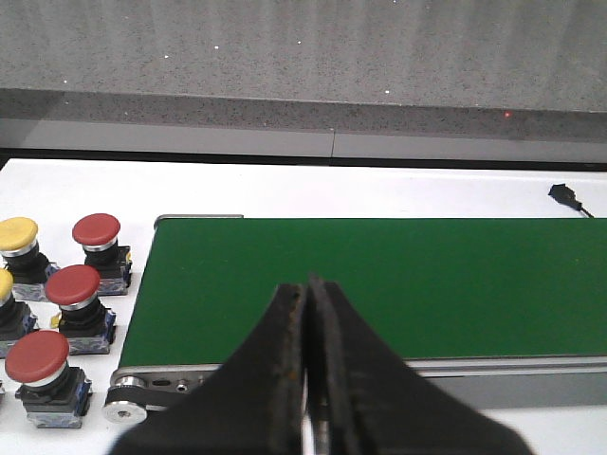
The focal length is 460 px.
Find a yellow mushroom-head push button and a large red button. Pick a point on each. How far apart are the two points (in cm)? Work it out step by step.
Yellow mushroom-head push button: at (30, 267), depth ≈ 41.0 cm
Large red button: at (74, 283), depth ≈ 35.4 cm
Gap in the image plane ≈ 6.6 cm
Depth gap = 41.0 − 35.4 = 5.6 cm
Distance = √(gap in the image plane² + depth gap²) = √(6.6² + 5.6²) = 8.7 cm
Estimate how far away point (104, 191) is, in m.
0.56
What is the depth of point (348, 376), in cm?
7.4
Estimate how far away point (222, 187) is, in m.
0.58
